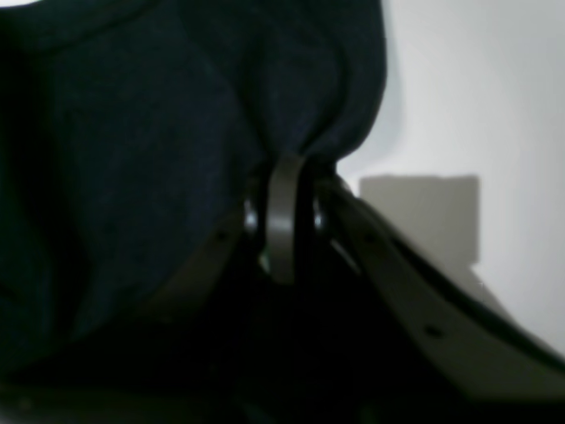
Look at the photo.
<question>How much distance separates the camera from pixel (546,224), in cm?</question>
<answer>about 10.0 cm</answer>
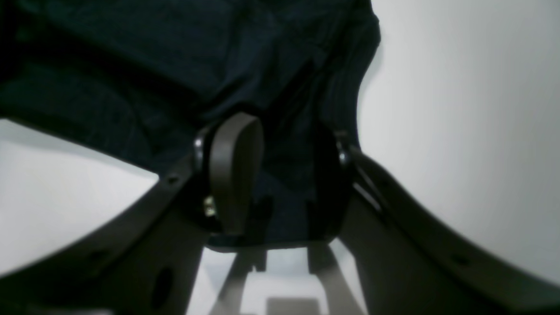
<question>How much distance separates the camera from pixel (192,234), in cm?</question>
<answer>about 8.4 cm</answer>
